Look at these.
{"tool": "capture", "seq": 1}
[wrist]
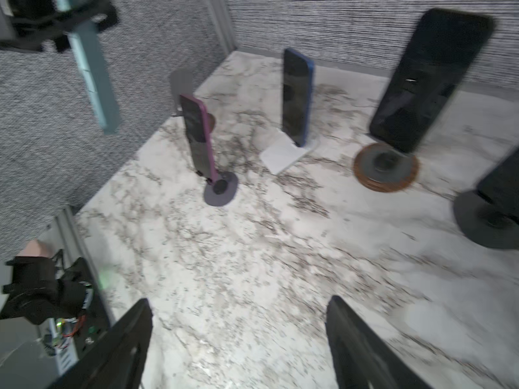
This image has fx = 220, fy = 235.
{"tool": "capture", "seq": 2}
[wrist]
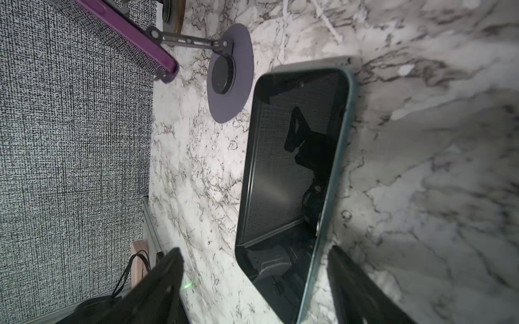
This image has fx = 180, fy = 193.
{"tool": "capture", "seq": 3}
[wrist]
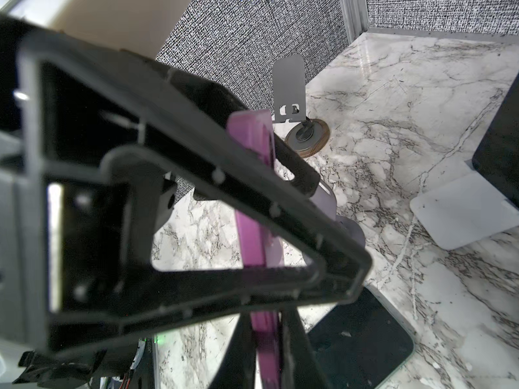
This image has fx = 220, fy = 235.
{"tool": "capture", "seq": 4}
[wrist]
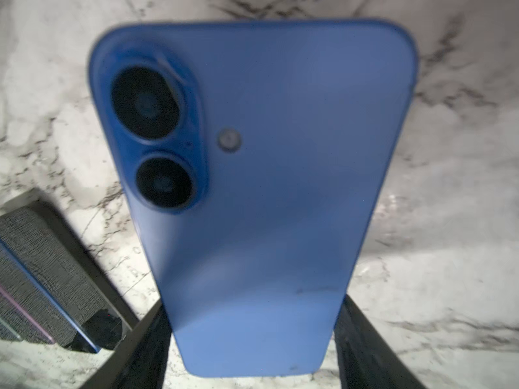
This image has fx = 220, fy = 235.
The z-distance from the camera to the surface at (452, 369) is 12.7 cm.
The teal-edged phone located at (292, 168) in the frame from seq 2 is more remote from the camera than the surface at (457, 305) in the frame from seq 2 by 4.4 cm.
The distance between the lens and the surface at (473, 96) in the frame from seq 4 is 7.2 cm.
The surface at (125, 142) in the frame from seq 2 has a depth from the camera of 48.7 cm.
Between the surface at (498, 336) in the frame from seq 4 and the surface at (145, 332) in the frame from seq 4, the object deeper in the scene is the surface at (498, 336) in the frame from seq 4.
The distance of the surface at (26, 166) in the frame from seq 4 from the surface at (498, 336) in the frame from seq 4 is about 27.6 cm.
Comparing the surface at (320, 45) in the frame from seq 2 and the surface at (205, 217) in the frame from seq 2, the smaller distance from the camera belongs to the surface at (320, 45) in the frame from seq 2.
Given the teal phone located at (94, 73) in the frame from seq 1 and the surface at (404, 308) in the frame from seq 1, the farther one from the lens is the surface at (404, 308) in the frame from seq 1.
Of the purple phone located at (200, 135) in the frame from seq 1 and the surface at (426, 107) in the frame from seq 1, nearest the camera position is the surface at (426, 107) in the frame from seq 1.
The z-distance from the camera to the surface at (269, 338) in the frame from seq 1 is 32.1 cm.
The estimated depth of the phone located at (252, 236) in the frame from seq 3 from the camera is 6.2 cm.
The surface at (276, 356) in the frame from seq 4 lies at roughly 10.6 cm from the camera.
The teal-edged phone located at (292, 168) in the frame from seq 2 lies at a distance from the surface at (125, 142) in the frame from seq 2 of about 52.8 cm.
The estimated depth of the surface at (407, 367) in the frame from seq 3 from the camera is 20.6 cm.
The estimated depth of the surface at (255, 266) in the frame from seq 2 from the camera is 13.7 cm.
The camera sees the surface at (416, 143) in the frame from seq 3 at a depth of 30.9 cm.
